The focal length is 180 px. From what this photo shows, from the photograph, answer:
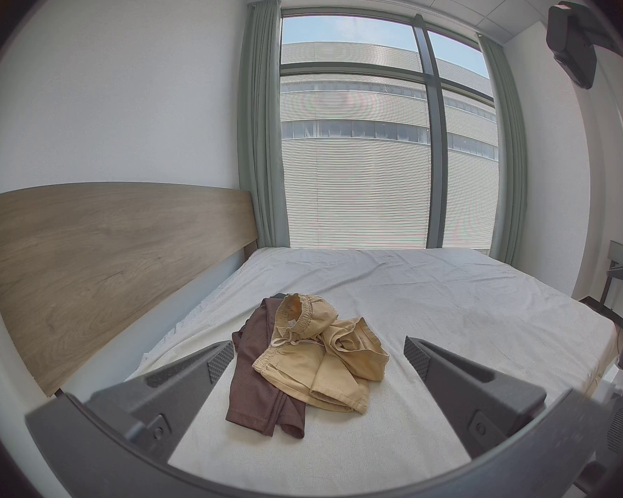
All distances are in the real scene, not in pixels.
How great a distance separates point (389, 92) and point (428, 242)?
1464 mm

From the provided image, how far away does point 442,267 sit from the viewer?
38.92 inches

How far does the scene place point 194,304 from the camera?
682mm

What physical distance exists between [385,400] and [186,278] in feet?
2.468

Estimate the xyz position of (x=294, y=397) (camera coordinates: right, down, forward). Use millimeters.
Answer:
(-36, 296, 298)

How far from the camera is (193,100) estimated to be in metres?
0.679

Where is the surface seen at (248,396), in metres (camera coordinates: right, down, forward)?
(-0.124, 0.286, 0.284)

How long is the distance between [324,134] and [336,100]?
0.347 m

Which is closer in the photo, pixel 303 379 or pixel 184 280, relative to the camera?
pixel 303 379

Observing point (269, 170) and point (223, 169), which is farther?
point (269, 170)

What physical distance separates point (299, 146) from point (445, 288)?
1.472 meters

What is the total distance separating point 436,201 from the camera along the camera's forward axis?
1425 millimetres

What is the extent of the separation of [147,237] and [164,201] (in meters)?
0.159

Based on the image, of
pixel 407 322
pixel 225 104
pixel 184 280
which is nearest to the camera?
pixel 407 322

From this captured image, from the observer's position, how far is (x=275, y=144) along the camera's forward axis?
126.8cm

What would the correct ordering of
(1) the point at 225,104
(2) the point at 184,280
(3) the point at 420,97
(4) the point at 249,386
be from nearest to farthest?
(4) the point at 249,386 → (2) the point at 184,280 → (1) the point at 225,104 → (3) the point at 420,97

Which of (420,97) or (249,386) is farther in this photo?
(420,97)

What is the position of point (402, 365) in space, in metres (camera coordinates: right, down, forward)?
(0.233, 0.299, 0.387)

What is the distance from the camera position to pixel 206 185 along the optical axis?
0.916 meters

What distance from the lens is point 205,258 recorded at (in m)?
0.776

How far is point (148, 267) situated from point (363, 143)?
65.02 inches

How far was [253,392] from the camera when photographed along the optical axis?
291mm

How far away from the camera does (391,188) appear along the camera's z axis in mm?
1483
